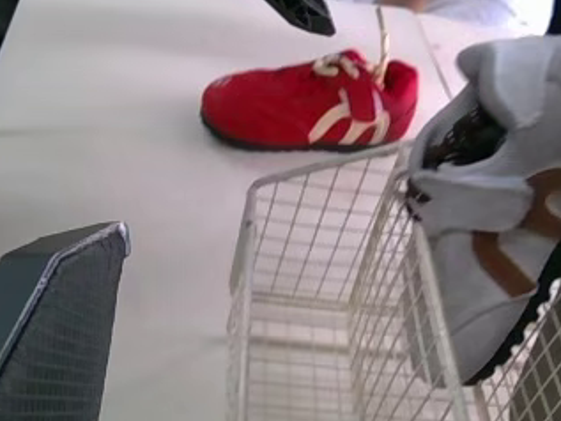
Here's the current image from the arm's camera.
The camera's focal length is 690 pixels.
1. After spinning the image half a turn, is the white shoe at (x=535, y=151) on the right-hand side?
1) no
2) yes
1
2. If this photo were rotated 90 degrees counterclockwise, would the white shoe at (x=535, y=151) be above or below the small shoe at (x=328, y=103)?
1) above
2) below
1
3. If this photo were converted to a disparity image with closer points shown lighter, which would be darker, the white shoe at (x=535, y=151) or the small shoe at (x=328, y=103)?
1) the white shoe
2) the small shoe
2
